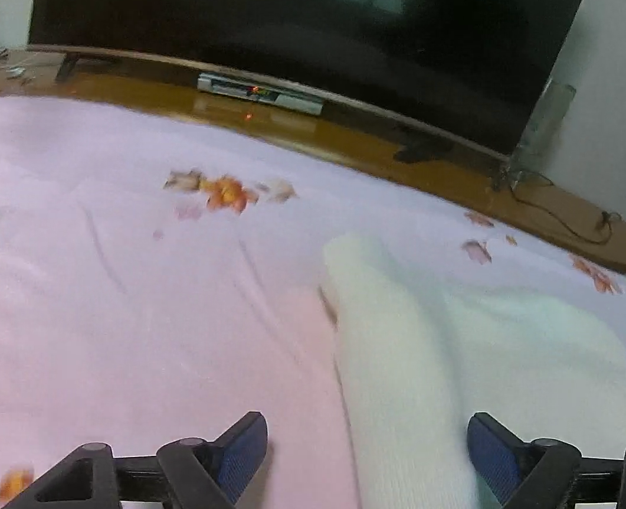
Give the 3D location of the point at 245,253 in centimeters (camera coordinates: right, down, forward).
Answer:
(-4.2, -0.1, 27.1)

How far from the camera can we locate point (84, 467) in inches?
3.15

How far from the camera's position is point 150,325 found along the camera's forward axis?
0.656 ft

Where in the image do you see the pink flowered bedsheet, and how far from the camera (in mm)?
(103,320), 194 mm

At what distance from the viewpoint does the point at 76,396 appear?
0.155 m

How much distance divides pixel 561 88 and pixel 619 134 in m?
0.282

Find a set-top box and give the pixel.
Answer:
(259, 95)

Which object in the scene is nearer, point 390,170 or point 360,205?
point 360,205

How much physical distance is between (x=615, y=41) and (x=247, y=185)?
108.3cm

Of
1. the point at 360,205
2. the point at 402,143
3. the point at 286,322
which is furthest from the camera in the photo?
the point at 402,143

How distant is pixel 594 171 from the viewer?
103.3 centimetres

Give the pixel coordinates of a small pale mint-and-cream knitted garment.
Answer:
(428, 355)

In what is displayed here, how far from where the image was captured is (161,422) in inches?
6.23

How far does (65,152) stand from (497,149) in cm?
78.9

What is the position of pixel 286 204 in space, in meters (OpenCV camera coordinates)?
(-0.021, -0.039, 0.341)

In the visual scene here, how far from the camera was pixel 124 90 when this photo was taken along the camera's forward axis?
83.5 cm

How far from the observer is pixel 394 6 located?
2.422 ft

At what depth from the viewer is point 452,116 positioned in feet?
2.704

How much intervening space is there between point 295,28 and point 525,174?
0.695 meters

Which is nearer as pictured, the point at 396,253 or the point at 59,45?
the point at 396,253
